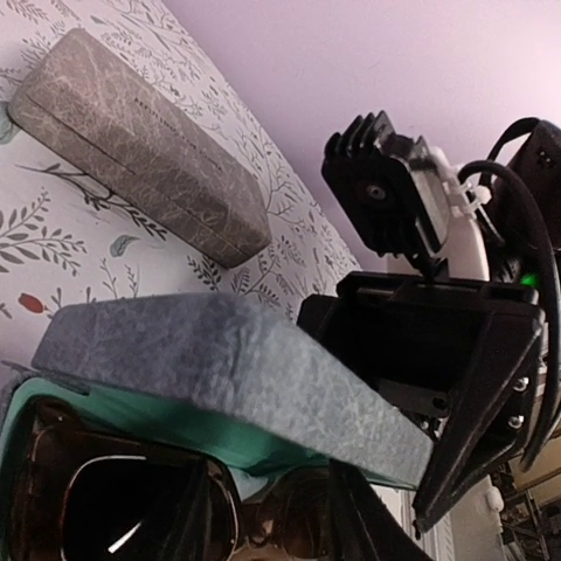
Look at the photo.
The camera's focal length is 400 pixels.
the brown case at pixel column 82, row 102 offset from fingertips (centimeters): 8 left, 9 up and 10 forward
